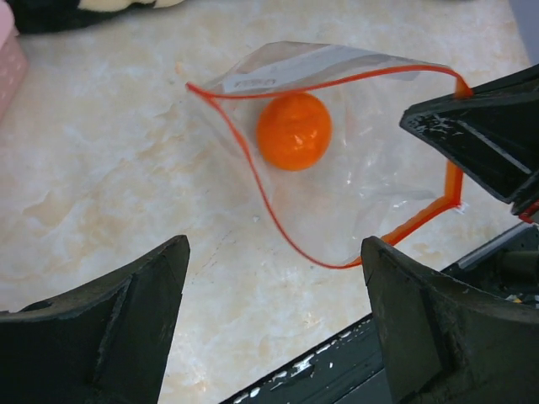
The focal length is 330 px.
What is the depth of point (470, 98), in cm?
18.0
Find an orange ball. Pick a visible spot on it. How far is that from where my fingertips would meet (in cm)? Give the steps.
Where the fingertips would meet: at (275, 244), depth ≈ 14.9 cm
Orange ball: at (295, 122), depth ≈ 32.2 cm
Ahead = object depth - fingertip depth = 32.2 - 14.9 = 17.3 cm
Right of the fingertips ≈ 2.0 cm
Down from the fingertips ≈ -9.7 cm
Total distance = sqrt(ahead^2 + right^2 + down^2) = sqrt(17.3^2 + 2.0^2 + (-9.7)^2) = 19.9 cm
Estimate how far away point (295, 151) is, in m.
0.331
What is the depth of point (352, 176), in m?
0.426
